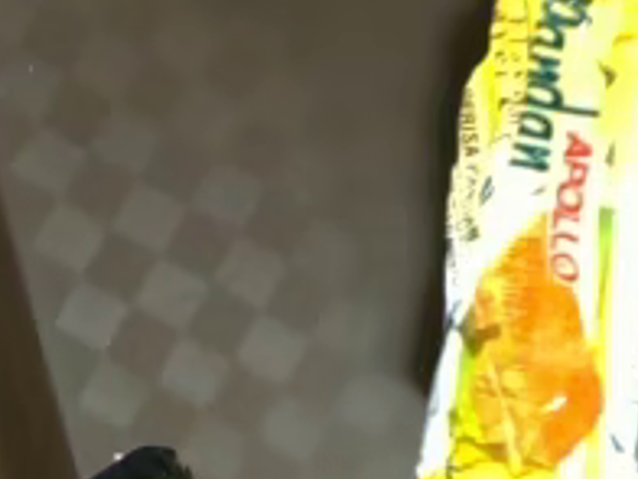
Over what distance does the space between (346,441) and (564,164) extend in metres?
0.082

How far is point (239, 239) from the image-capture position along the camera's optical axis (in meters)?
0.246

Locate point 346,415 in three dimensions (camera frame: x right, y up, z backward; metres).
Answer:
(0.007, -0.039, -0.247)

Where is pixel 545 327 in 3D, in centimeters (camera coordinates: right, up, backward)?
(4.6, -1.8, -21.3)

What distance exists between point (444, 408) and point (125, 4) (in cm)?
11.2

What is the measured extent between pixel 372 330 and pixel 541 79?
70mm

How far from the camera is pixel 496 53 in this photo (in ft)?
0.708

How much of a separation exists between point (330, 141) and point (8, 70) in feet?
0.236

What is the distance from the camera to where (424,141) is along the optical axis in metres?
0.239

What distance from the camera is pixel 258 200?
0.801ft

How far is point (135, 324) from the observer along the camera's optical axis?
250 mm

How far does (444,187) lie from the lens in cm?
23.9

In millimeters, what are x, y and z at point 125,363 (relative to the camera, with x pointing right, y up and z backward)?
(-41, -27, -251)

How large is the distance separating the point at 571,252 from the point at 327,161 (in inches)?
2.39

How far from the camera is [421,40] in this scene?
9.30 inches

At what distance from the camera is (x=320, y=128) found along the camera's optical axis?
0.791 feet

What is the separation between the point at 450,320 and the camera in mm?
218
